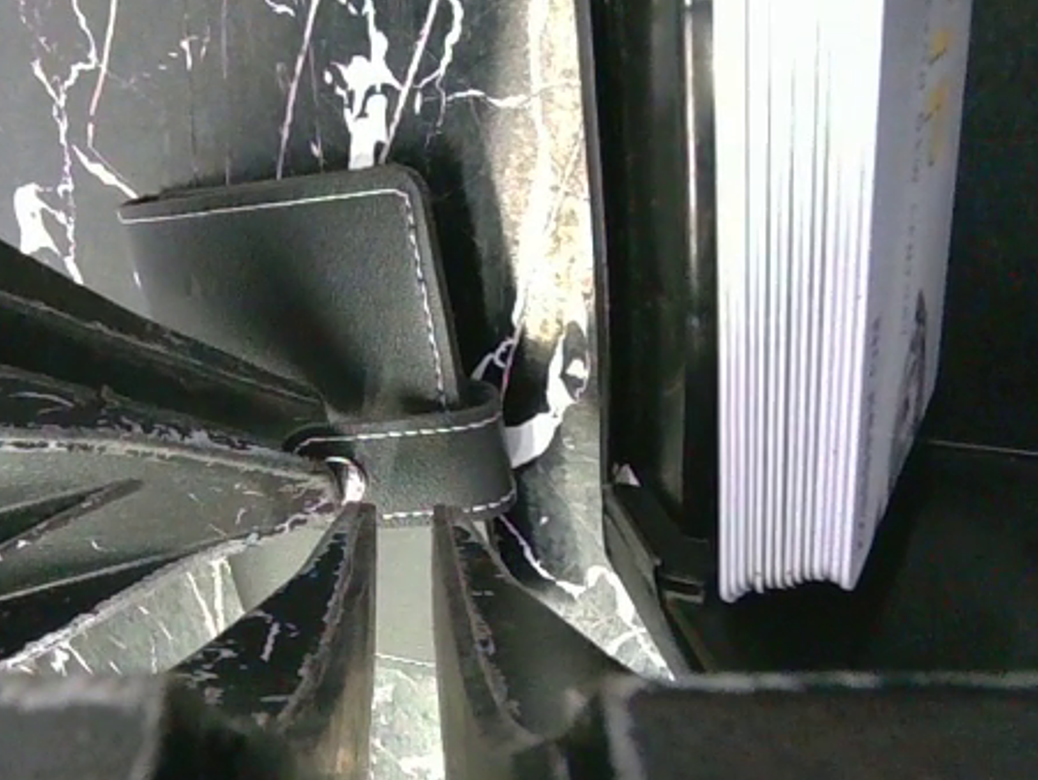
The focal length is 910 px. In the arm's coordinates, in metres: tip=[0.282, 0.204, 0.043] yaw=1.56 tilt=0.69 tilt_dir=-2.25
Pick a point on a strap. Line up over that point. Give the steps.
Strap: pixel (444, 460)
Going straight down, the gripper lands at: (448, 492)
Gap right in the image ≈ -0.001 m
Gap up in the image ≈ 0.006 m
Image right, in the arm's axes = (cos(yaw), sin(yaw)) = (cos(1.56), sin(1.56)) = (0.011, 1.000)
Image up, in the arm's axes = (-sin(yaw), cos(yaw)) = (-1.000, 0.011)
Move = gap right × image right + gap up × image up = -0.001 × (0.011, 1.000) + 0.006 × (-1.000, 0.011) = (-0.006, -0.001) m
Goal = tip + move = (0.282, 0.204) + (-0.006, -0.001) = (0.276, 0.203) m
Length of the move = √((-0.006)² + (-0.001)²) = 0.006 m
Already lined up (within 0.02 m)? 0.006 < 0.02, so yes
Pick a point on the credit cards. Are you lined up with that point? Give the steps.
Credit cards: pixel (824, 218)
Going straight down, the gripper lands at: (448, 492)
Gap right in the image ≈ 0.058 m
Gap up in the image ≈ 0.066 m
Image right, in the arm's axes = (cos(yaw), sin(yaw)) = (cos(1.56), sin(1.56)) = (0.011, 1.000)
Image up, in the arm's axes = (-sin(yaw), cos(yaw)) = (-1.000, 0.011)
Move = gap right × image right + gap up × image up = 0.058 × (0.011, 1.000) + 0.066 × (-1.000, 0.011) = (-0.065, 0.059) m
Goal = tip + move = (0.282, 0.204) + (-0.065, 0.059) = (0.217, 0.263) m
Length of the move = √((-0.065)² + 0.059²) = 0.088 m
Lined up (within 0.02 m)? 0.088 ≥ 0.02, so no
